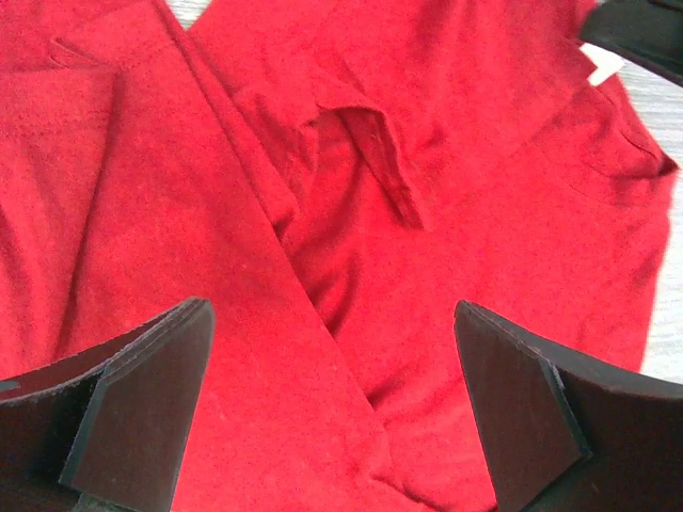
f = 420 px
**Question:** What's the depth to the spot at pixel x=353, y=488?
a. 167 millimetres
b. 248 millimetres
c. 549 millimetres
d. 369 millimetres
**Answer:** b.

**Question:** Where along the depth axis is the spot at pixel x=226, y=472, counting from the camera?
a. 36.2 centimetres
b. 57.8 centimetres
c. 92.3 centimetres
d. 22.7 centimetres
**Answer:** d.

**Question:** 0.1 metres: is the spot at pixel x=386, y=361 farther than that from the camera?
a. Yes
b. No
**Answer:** a.

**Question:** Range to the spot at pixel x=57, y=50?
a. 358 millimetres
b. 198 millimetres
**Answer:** b.

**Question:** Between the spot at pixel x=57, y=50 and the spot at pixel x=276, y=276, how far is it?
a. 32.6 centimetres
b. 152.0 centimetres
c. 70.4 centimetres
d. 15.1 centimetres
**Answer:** d.

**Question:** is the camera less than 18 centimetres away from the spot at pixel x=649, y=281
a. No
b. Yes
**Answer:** a.

